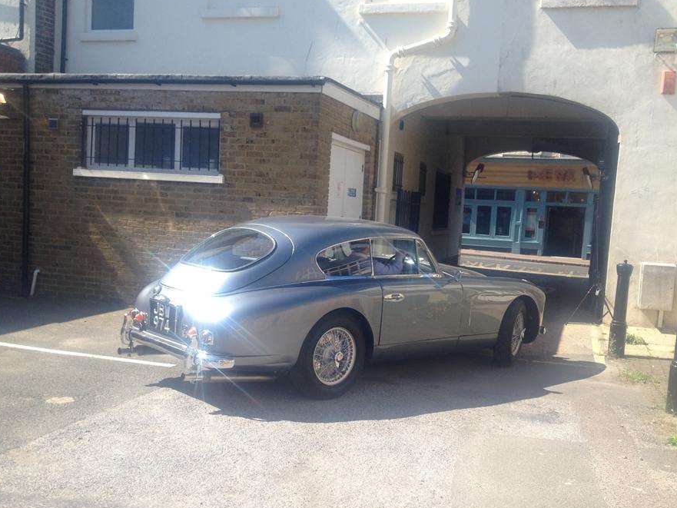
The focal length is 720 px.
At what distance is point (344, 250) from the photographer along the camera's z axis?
6.40 meters

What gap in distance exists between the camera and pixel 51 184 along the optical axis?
417 inches

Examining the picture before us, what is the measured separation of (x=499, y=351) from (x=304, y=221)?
8.43 feet

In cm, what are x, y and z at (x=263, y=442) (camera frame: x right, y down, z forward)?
(-52, 131, 496)

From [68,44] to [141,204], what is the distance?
16.0ft

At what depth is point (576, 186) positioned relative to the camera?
27847 mm

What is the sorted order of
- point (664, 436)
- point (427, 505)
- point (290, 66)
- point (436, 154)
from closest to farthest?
point (427, 505), point (664, 436), point (290, 66), point (436, 154)

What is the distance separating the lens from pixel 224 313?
5.51 meters

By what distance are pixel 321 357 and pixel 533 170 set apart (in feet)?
80.0

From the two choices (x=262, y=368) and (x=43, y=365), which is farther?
(x=43, y=365)

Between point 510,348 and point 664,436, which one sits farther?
point 510,348

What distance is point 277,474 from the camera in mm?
4426

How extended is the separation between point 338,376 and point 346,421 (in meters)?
0.66

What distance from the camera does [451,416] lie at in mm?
5781

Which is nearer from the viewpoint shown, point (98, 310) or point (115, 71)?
point (98, 310)

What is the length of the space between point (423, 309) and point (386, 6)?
6.47 metres

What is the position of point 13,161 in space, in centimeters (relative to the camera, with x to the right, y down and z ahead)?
(-483, -138, 1073)

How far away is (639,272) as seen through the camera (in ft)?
33.8

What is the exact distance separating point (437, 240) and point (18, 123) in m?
9.42

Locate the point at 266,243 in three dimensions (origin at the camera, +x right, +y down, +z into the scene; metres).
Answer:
(-0.63, -0.09, 6.22)

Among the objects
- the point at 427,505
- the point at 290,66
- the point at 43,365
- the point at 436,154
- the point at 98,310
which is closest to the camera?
the point at 427,505

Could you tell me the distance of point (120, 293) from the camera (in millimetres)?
10320

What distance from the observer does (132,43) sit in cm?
1286
